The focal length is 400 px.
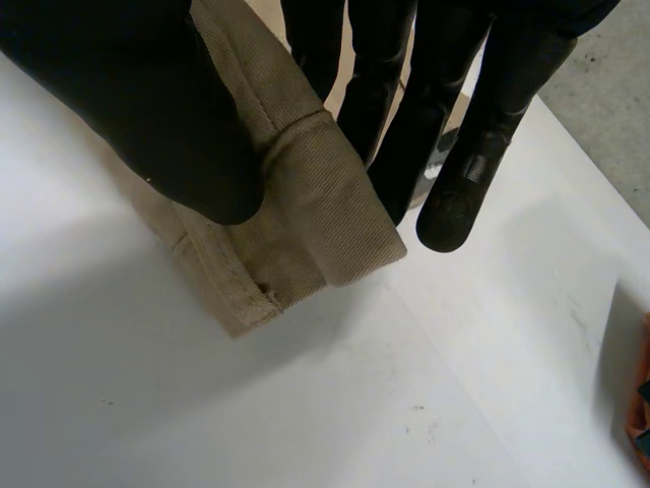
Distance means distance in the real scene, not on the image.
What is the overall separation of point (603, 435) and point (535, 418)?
66mm

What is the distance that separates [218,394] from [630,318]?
388mm

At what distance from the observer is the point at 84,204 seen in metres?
0.149

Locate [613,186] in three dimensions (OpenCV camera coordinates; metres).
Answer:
(0.433, -0.080, 0.587)

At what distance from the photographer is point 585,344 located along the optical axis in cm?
29.4

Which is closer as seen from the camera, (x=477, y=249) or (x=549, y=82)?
(x=477, y=249)

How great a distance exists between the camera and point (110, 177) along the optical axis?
15.9 centimetres

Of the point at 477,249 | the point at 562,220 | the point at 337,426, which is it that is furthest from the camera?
the point at 562,220

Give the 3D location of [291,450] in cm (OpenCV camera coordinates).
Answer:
(-1.1, 7.6, 14.4)

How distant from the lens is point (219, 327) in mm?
153

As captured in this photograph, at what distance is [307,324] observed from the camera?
174mm

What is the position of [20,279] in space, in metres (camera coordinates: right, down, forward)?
(-0.096, 0.012, 0.126)

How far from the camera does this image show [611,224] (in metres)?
0.481

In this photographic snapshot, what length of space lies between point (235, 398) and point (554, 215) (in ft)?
1.192

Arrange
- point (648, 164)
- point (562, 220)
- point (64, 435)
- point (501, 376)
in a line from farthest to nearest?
point (648, 164), point (562, 220), point (501, 376), point (64, 435)

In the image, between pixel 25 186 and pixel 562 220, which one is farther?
pixel 562 220

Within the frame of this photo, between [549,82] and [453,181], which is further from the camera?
[549,82]

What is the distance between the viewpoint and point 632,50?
52.9 cm

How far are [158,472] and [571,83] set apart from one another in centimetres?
69.2

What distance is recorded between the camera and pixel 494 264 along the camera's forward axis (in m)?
0.280

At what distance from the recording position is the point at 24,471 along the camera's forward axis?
105mm

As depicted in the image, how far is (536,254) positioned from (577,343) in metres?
0.073

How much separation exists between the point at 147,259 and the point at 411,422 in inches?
5.19
